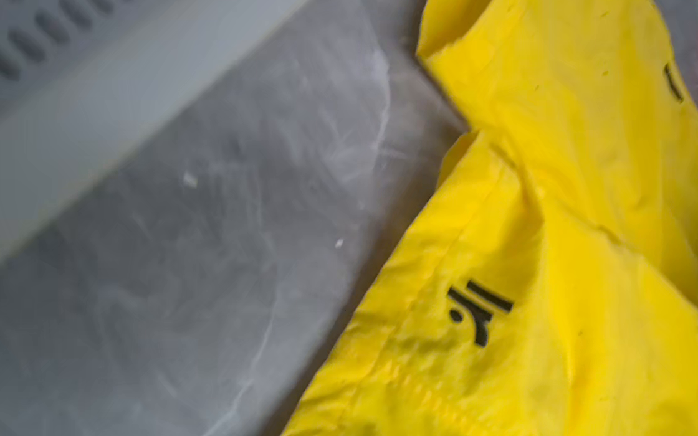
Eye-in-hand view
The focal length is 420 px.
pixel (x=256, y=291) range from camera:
19.0 centimeters
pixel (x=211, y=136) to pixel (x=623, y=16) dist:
38.3 centimeters
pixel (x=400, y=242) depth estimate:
21.4 centimeters
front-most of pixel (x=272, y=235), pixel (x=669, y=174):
pixel (x=272, y=235)
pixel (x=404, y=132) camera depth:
24.1 centimeters
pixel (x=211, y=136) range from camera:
19.1 centimeters
